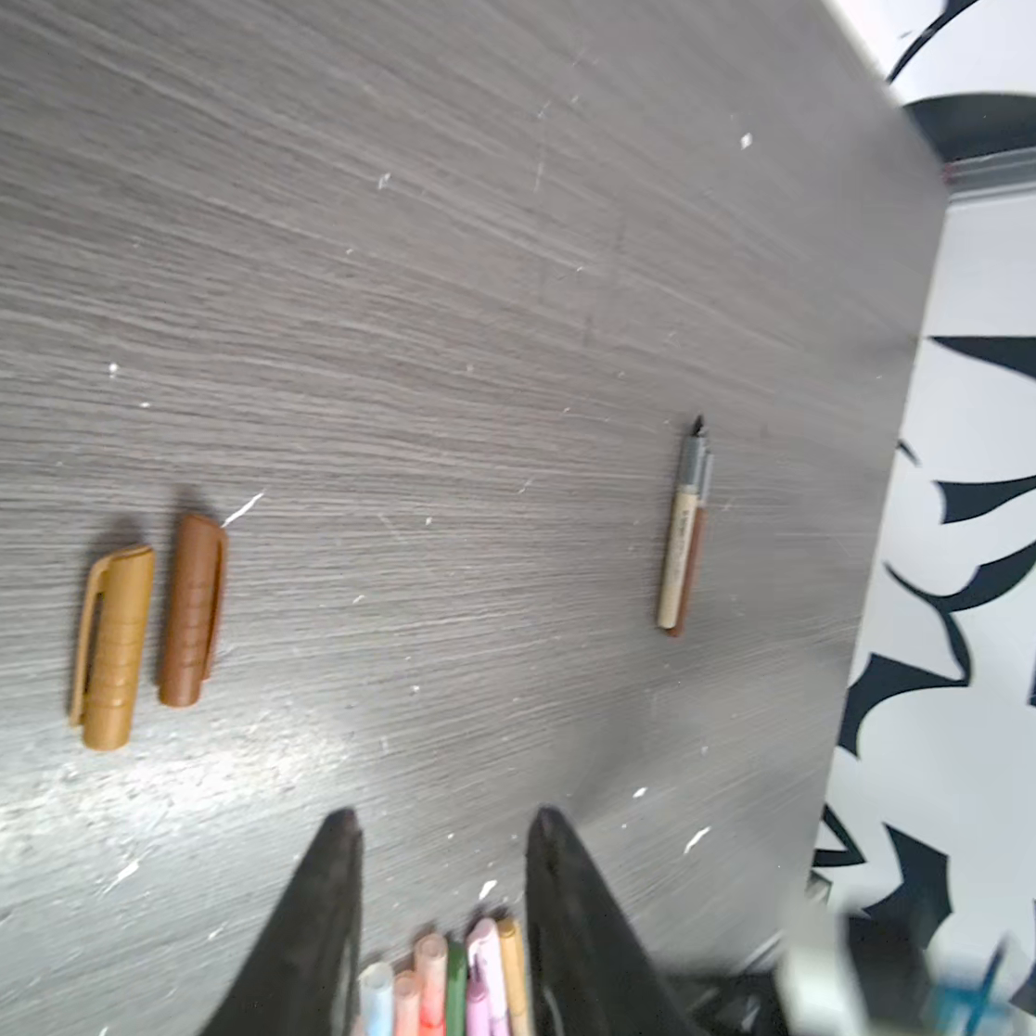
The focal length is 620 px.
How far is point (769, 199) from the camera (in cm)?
40.3
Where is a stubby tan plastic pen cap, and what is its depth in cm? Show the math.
Location: (106, 668)
Edge pixels: (94, 749), (124, 550)
Size in the image = sqrt((124 - 94)^2 + (749 - 550)^2) = 201 px
Real size ≈ 5.6 cm
Depth = focal length * real size / size in the image = 620 * 5.6 / 201 = 17.3 cm
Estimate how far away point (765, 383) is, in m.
0.438
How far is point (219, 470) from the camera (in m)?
0.207
